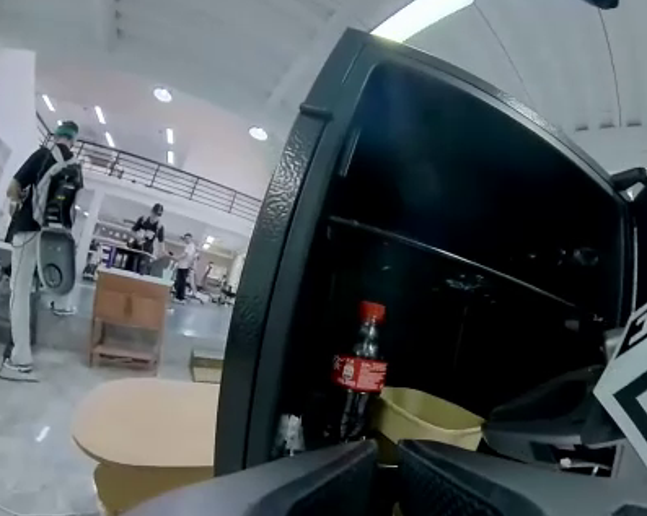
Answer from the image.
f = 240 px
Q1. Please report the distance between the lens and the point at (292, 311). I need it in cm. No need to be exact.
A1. roughly 14 centimetres

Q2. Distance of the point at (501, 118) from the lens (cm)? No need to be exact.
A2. roughly 17 centimetres

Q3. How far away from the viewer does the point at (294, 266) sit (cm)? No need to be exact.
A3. roughly 14 centimetres

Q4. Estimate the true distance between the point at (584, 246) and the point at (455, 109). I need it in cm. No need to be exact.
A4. roughly 22 centimetres

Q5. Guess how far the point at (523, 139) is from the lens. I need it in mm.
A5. roughly 176 millimetres

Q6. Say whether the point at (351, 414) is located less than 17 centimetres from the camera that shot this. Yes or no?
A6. no

